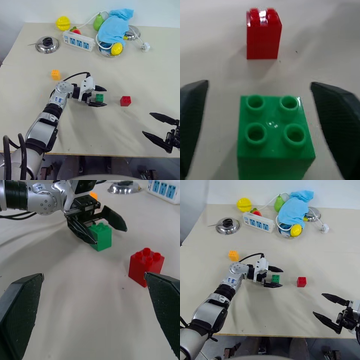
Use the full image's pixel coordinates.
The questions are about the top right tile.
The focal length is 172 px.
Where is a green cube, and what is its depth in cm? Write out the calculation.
Location: (275, 139)
Edges: (238, 137), (311, 137)
Size in pixels = 311 - 238 = 73 px
Physical size ≈ 3.4 cm
Depth = focal length * physical size / size in pixels = 172 * 3.4 / 73 = 8.0 cm
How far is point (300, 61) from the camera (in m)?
0.170
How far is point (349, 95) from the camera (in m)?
0.076
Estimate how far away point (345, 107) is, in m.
0.071
